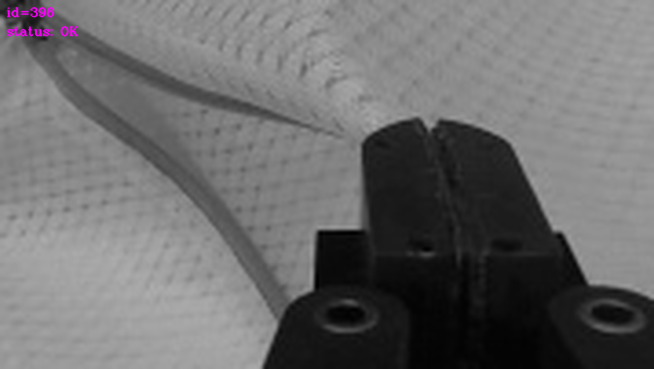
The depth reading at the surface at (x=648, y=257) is 0.22 m.
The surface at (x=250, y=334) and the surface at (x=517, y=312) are 0.16 m apart.
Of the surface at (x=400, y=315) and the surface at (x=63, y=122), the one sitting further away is the surface at (x=63, y=122).
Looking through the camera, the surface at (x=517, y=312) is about 0.08 m away.
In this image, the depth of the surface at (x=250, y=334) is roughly 0.23 m.
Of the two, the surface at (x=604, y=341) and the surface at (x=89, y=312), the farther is the surface at (x=89, y=312).
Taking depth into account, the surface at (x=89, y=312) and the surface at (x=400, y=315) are 0.20 m apart.
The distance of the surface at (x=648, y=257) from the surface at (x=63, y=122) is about 0.18 m.
